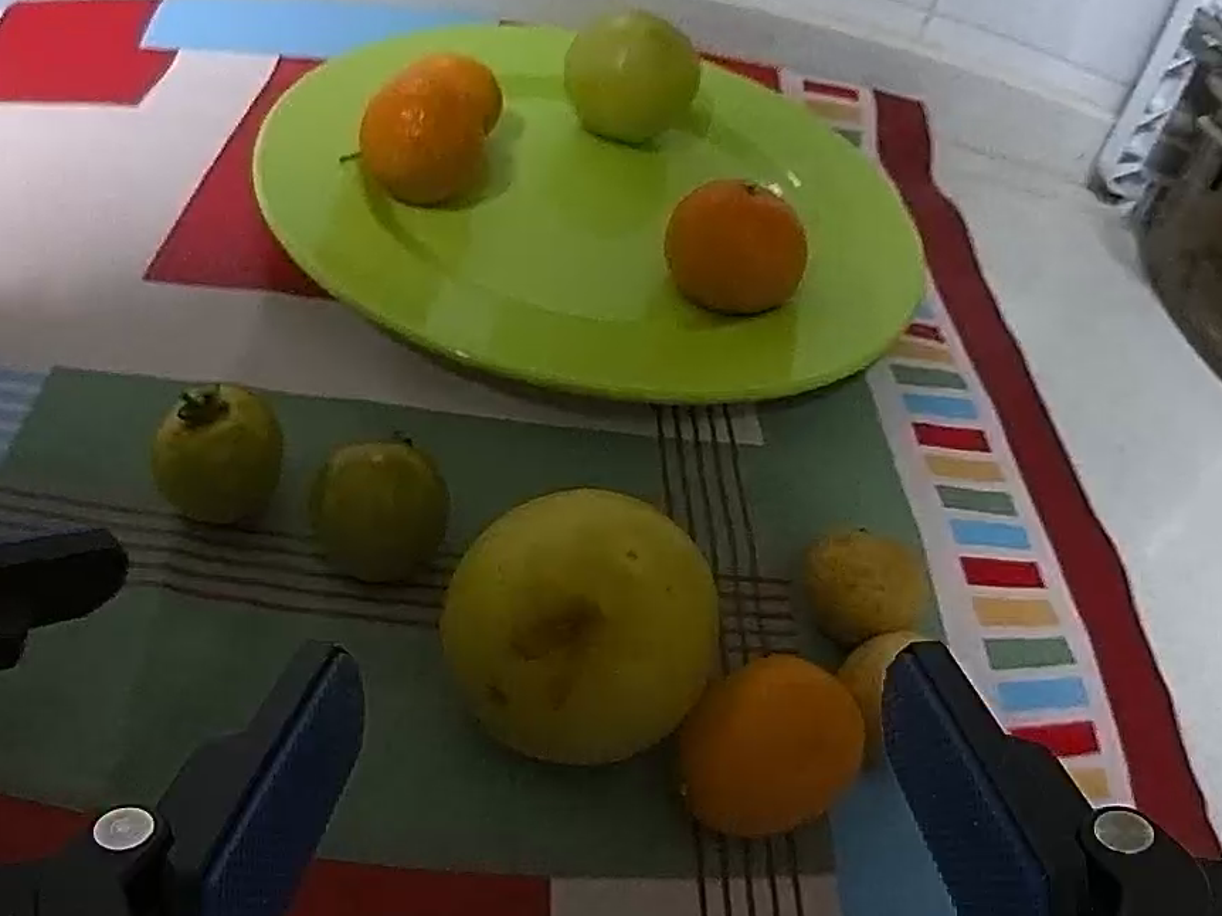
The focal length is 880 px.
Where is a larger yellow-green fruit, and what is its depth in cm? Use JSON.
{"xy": [581, 604], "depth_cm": 12.9}
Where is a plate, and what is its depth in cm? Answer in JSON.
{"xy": [542, 278], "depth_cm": 25.0}
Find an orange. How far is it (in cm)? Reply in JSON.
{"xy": [770, 739], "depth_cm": 14.0}
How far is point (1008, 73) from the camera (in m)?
0.395
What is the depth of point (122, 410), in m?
0.189
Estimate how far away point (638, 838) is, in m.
0.147
